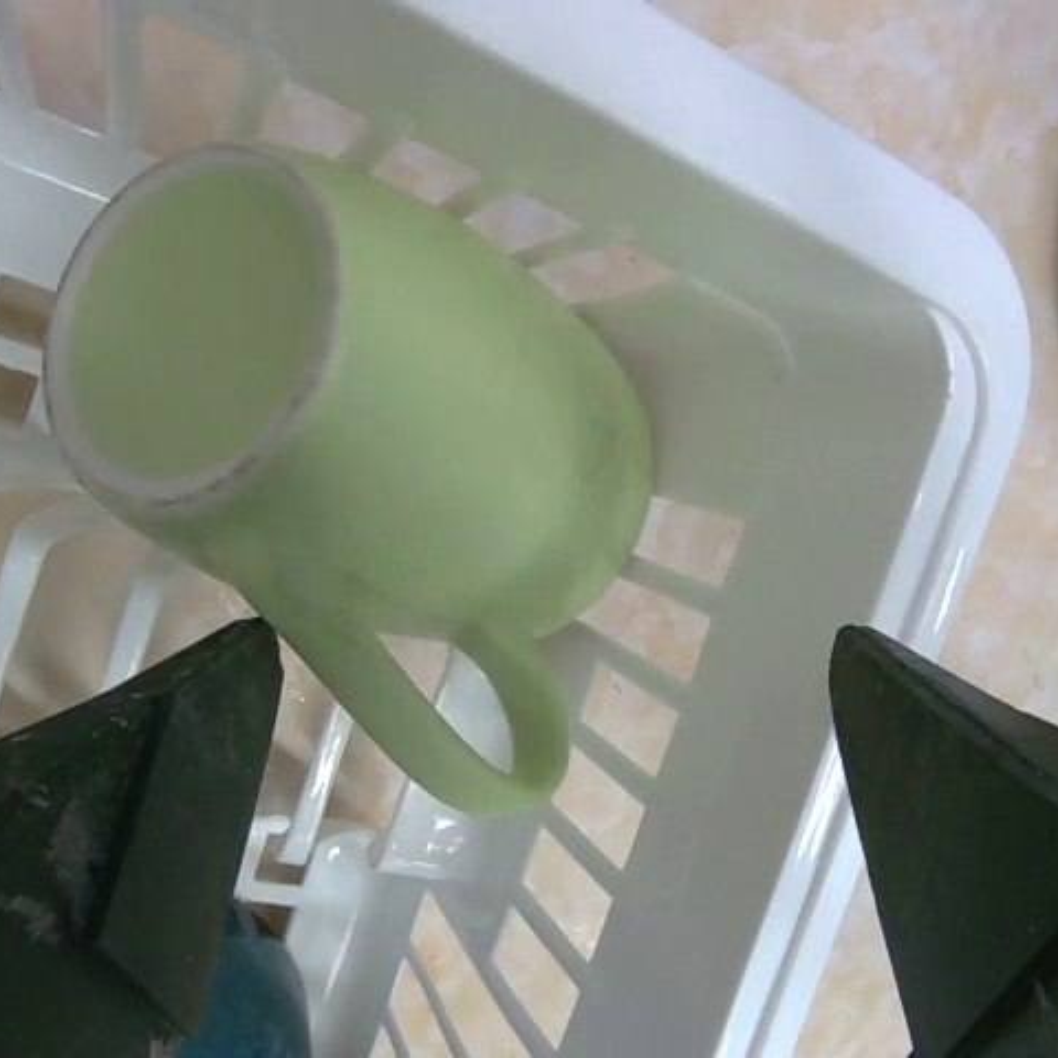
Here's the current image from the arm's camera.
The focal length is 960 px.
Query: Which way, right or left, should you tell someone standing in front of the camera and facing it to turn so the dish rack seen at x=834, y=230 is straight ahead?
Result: left
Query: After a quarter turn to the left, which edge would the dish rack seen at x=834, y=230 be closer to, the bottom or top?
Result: top
